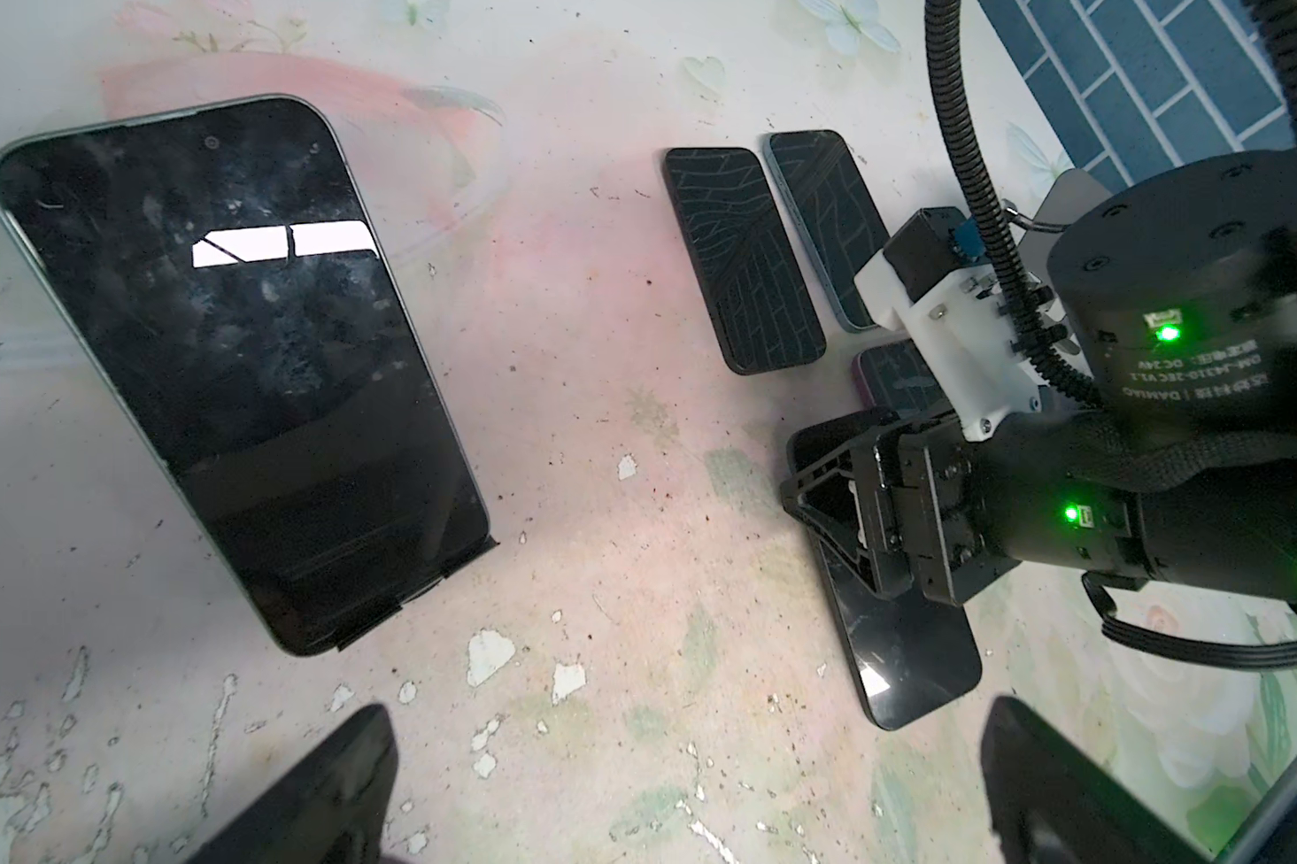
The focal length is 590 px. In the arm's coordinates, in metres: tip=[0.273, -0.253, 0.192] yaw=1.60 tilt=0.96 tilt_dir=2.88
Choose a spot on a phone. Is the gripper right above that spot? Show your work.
Phone: at (190, 224)
Going straight down, the gripper lands at: (508, 705)
Offset right in the image ≈ -0.109 m
Offset up in the image ≈ 0.105 m
Image right, in the arm's axes = (cos(yaw), sin(yaw)) = (cos(1.60), sin(1.60)) = (-0.029, 1.000)
Image up, in the arm's axes = (-sin(yaw), cos(yaw)) = (-1.000, -0.029)
Move = offset right × image right + offset up × image up = -0.109 × (-0.029, 1.000) + 0.105 × (-1.000, -0.029) = (-0.102, -0.112) m
New position = tip + move = (0.273, -0.253) + (-0.102, -0.112) = (0.171, -0.365) m
Length of the move = √((-0.102)² + (-0.112)²) = 0.151 m
Lined up (within 0.02 m)? 0.151 ≥ 0.02, so no
